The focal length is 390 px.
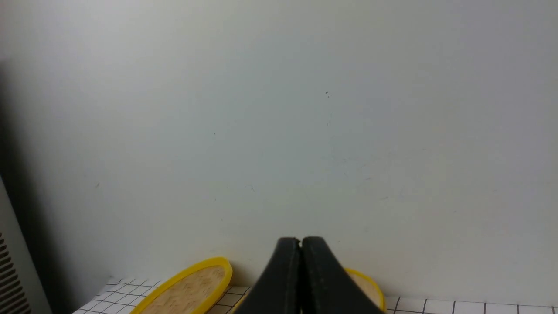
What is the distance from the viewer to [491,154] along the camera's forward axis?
1.871ft

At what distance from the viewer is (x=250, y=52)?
0.644 meters

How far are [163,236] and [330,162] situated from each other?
0.428 metres

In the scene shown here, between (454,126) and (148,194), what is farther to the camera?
(148,194)

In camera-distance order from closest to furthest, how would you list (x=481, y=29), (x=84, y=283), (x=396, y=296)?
(x=481, y=29), (x=396, y=296), (x=84, y=283)

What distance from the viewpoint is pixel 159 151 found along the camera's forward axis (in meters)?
0.785

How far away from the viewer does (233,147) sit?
2.357 ft

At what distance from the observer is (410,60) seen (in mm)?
558

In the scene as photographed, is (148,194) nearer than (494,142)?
No

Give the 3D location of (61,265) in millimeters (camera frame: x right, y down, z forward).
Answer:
(-588, 265, 1035)

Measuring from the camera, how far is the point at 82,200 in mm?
919

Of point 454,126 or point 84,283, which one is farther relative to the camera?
point 84,283

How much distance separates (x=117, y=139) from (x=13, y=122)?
0.999 ft

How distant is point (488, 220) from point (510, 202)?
4.1 cm

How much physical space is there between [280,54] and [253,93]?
0.082 meters

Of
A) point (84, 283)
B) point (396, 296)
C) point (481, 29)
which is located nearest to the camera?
point (481, 29)

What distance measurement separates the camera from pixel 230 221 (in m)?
0.778

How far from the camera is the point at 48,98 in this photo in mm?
848

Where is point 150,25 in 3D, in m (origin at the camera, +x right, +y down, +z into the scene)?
(-0.240, -0.244, 0.697)

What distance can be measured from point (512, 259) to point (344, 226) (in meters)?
0.262

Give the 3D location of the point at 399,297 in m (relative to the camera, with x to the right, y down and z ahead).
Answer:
(0.199, 0.238, 0.709)

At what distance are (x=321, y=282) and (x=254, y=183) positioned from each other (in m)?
0.644

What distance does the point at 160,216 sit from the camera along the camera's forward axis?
847mm
